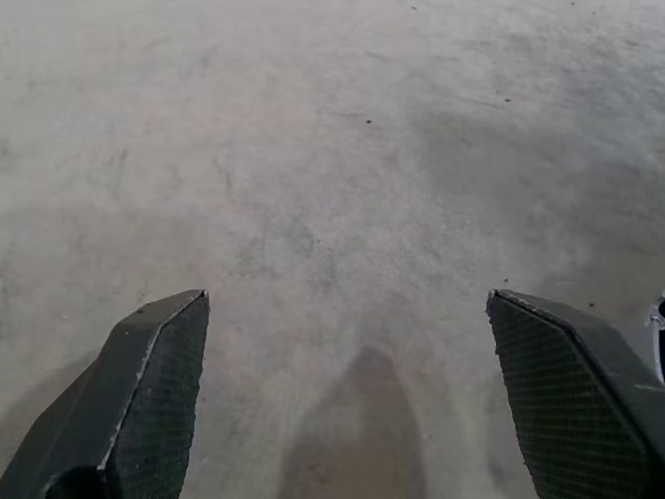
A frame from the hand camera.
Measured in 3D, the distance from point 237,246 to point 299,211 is 0.022 m.
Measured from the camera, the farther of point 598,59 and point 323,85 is point 598,59.
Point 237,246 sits 0.138 m from the camera.
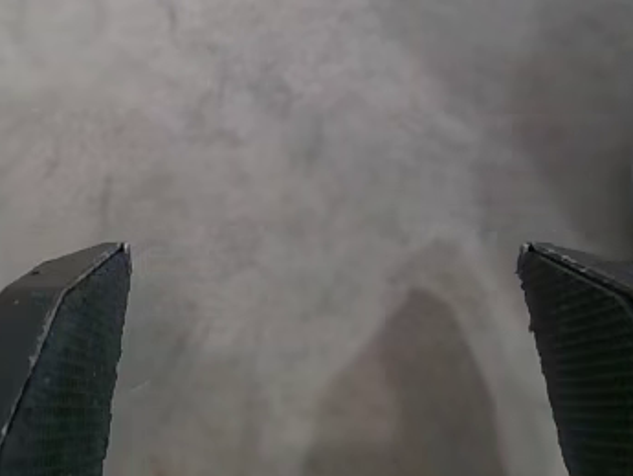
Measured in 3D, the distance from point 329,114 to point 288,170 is 0.017 m.
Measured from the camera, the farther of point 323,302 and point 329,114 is point 329,114.
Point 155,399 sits 0.100 m from the camera.
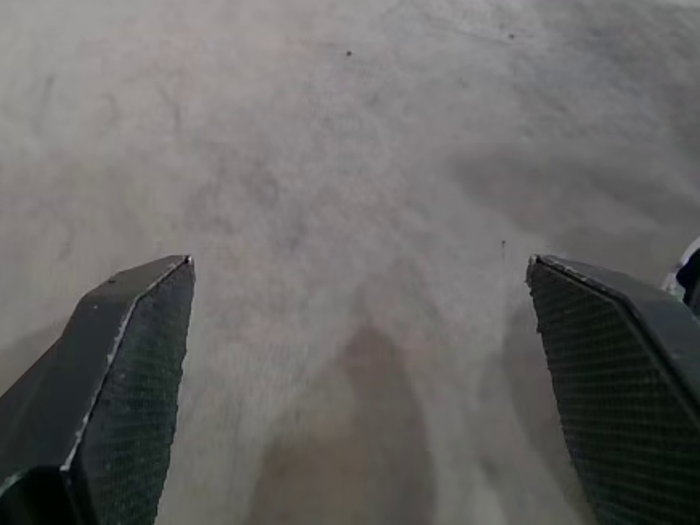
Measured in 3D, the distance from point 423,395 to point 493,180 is 0.066 m.
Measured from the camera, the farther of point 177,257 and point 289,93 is point 289,93.
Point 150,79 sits 0.154 m from the camera.
